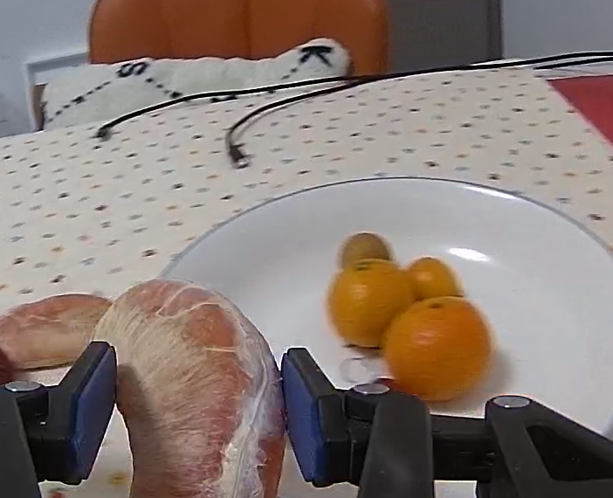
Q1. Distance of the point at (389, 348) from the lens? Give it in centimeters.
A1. 25.4 centimeters

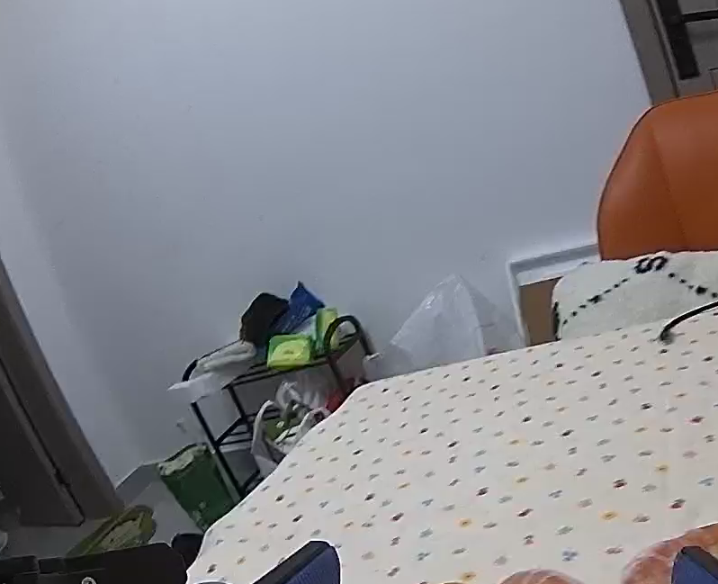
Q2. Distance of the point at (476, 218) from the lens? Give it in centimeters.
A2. 186.5 centimeters

